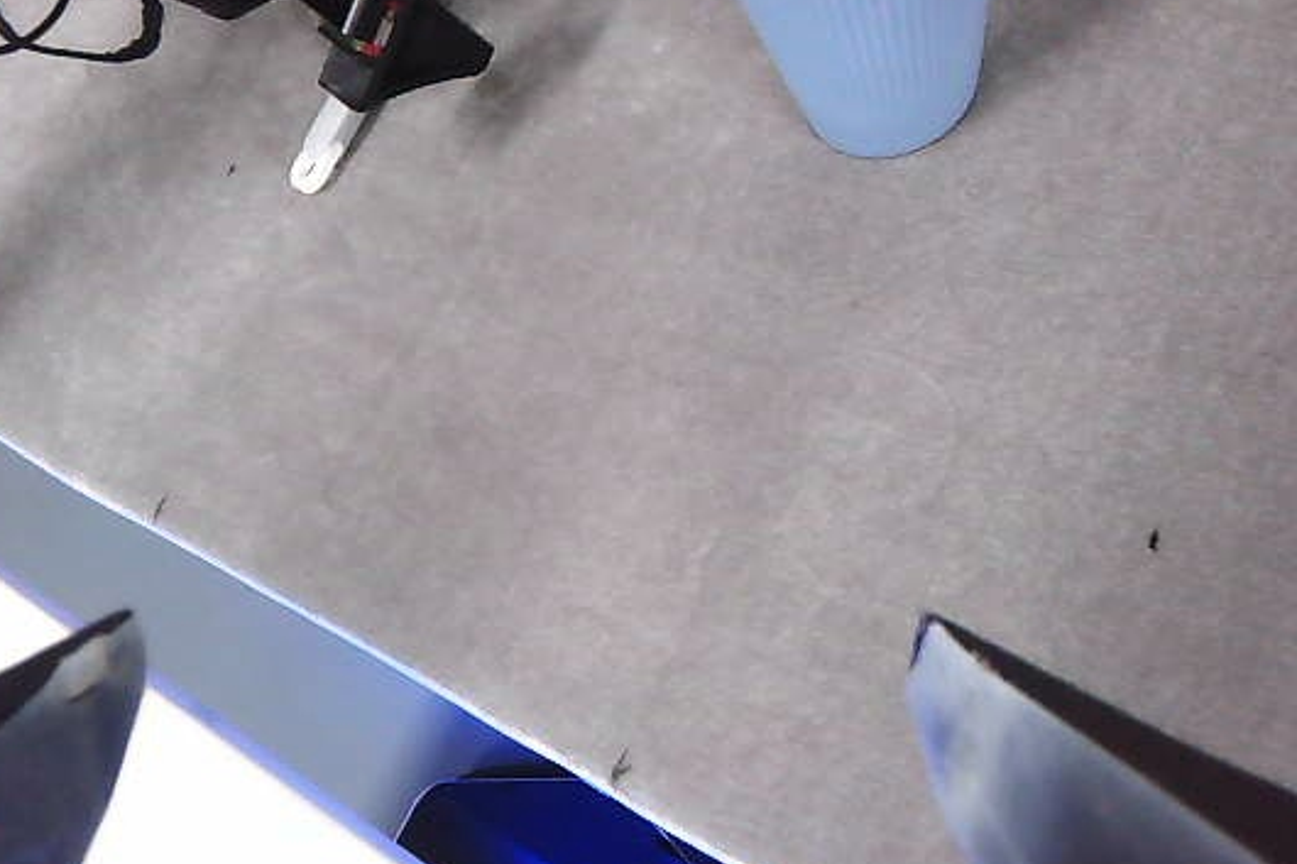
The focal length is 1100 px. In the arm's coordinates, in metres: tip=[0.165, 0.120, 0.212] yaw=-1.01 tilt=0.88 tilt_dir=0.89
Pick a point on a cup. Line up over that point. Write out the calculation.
Cup: pixel (843, 25)
Spot straight below the gripper: (796, 828)
Gap right in the picture ≈ 0.044 m
Gap up in the picture ≈ 0.193 m
Picture right, in the arm's axes = (cos(yaw), sin(yaw)) = (cos(-1.01), sin(-1.01)) = (0.532, -0.847)
Picture up, in the arm's axes = (-sin(yaw), cos(yaw)) = (0.847, 0.532)
Move = gap right * picture right + gap up * picture up = 0.044 * (0.532, -0.847) + 0.193 * (0.847, 0.532) = (0.187, 0.065) m
New position = tip + move = (0.165, 0.120) + (0.187, 0.065) = (0.352, 0.185) m
Length of the move = sqrt(0.187^2 + 0.065^2) = 0.198 m
Lined up already (within 0.02 m)? 0.198 >= 0.02, so no
